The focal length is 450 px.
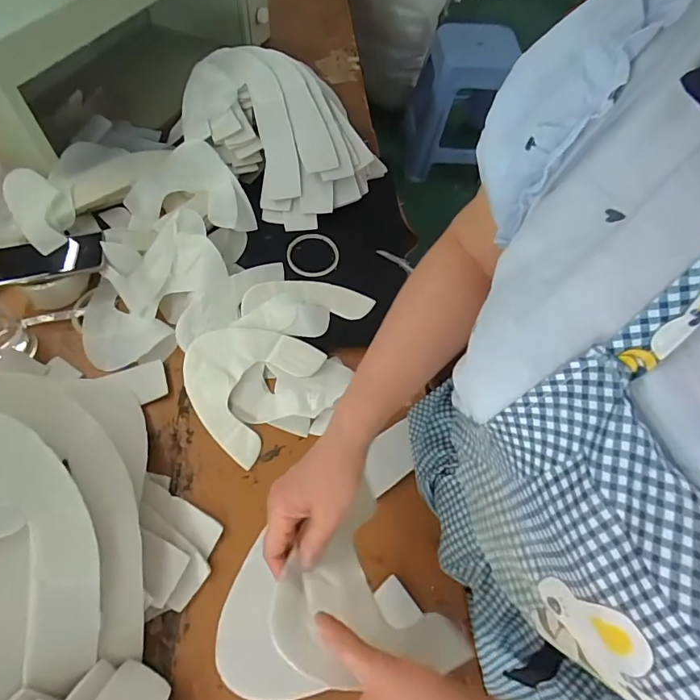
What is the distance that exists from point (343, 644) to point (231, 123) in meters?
0.724

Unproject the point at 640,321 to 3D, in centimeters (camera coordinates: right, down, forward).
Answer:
(12.2, -1.4, 20.2)

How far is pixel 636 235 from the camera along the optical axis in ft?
0.673

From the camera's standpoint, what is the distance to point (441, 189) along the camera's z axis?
5.984 ft

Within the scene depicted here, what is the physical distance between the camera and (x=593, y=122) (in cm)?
21.4

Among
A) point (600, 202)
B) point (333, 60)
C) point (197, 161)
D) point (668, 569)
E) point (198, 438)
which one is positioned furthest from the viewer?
point (333, 60)

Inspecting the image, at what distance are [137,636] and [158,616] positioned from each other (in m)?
0.027

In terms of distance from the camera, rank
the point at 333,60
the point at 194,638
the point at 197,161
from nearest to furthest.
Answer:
the point at 194,638 → the point at 197,161 → the point at 333,60

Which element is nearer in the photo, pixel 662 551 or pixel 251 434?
pixel 662 551

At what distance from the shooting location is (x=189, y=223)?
67.4cm

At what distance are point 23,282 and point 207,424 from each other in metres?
0.334

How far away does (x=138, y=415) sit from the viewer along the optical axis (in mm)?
586

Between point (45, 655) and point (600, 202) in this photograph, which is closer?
point (600, 202)

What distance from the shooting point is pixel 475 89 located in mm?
1447

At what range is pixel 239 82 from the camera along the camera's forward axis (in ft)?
2.366

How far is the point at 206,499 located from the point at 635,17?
0.580m

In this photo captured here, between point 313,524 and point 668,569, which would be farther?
point 313,524

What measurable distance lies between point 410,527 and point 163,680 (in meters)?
0.301

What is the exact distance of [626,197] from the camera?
0.214m

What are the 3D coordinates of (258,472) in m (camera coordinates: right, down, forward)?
(-0.119, 0.153, 0.588)

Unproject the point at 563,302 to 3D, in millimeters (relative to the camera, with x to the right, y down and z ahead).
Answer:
(103, -25, 229)

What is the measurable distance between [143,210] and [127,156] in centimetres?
10.8

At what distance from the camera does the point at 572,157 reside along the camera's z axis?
0.753ft
